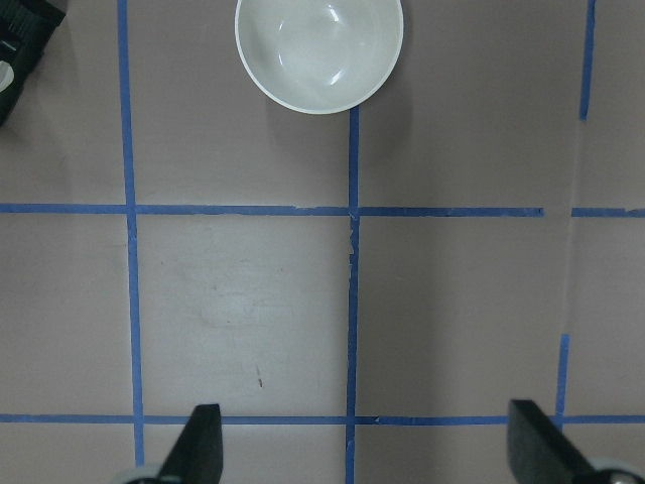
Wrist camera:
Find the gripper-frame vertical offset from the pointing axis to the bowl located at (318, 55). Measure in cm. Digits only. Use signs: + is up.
21.8
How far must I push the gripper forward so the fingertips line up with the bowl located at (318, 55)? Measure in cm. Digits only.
35.1
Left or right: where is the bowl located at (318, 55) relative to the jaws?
left
